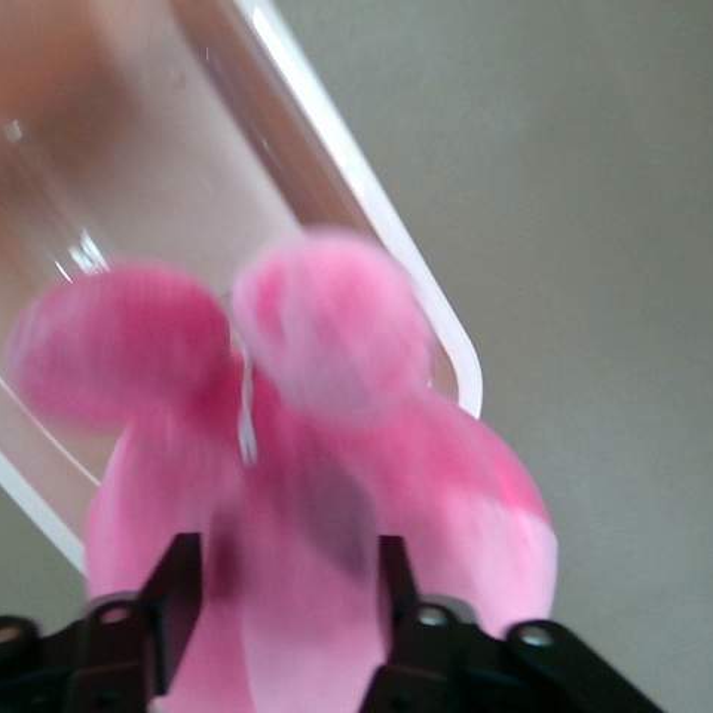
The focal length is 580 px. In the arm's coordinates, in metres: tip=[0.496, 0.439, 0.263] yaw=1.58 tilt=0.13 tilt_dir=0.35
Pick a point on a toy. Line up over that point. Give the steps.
Toy: at (300, 452)
Where the gripper would land: (294, 568)
Gap right in the picture: about 0.002 m
Gap up in the picture: about 0.031 m
Picture right, in the arm's axes = (cos(yaw), sin(yaw)) = (cos(1.58), sin(1.58)) = (-0.009, 1.000)
Picture up, in the arm's axes = (-sin(yaw), cos(yaw)) = (-1.000, -0.009)
Move = gap right * picture right + gap up * picture up = 0.002 * (-0.009, 1.000) + 0.031 * (-1.000, -0.009) = (-0.031, 0.002) m
Goal = tip + move = (0.496, 0.439) + (-0.031, 0.002) = (0.465, 0.441) m
Distance to move = sqrt((-0.031)^2 + 0.002^2) = 0.031 m
Lined up before the move (within 0.02 m)? 0.031 >= 0.02, so no
